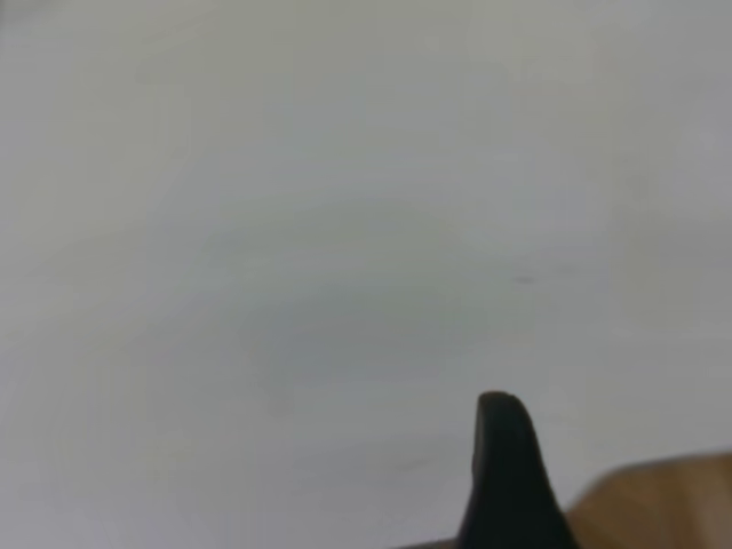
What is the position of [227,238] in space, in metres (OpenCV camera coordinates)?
(-0.107, -0.032, 0.511)

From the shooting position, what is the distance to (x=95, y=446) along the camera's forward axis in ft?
1.486

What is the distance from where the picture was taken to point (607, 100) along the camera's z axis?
539 mm

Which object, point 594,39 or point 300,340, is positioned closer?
point 300,340

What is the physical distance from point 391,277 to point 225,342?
0.401 feet

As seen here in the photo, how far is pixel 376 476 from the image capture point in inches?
17.09

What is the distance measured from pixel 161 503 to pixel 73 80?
358mm

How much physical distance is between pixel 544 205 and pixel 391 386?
0.173 m

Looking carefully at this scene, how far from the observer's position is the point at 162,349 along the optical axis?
1.568 ft

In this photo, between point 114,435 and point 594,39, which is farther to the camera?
point 594,39

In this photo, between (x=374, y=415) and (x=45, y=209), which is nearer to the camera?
(x=374, y=415)

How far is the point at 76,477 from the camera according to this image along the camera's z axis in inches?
17.55

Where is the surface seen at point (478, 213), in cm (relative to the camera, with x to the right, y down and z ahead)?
(7.6, -5.0, 50.6)

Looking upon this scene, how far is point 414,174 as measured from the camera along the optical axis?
524 millimetres

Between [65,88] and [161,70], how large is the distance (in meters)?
0.080

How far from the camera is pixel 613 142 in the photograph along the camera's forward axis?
52.3cm

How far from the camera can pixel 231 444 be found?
448 mm

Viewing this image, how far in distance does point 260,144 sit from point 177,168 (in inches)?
2.57

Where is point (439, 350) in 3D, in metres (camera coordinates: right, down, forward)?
(0.044, 0.045, 0.465)

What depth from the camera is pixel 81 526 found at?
17.06 inches

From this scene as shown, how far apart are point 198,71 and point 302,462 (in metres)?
0.333
